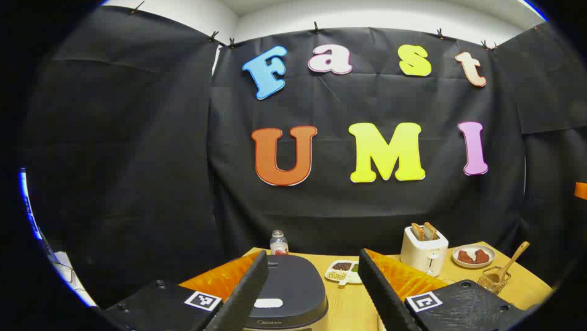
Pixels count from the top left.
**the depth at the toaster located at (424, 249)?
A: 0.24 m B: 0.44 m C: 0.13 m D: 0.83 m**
B

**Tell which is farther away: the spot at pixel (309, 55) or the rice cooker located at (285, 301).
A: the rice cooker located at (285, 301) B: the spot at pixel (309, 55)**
B

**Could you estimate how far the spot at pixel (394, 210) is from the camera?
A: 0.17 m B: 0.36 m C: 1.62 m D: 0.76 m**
D

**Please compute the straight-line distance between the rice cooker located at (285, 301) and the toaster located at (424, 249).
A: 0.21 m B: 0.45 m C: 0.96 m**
B

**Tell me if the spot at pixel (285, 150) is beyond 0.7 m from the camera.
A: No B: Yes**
B

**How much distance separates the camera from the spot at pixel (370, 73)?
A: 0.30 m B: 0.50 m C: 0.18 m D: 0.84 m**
D

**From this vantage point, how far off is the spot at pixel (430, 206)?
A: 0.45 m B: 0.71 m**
B

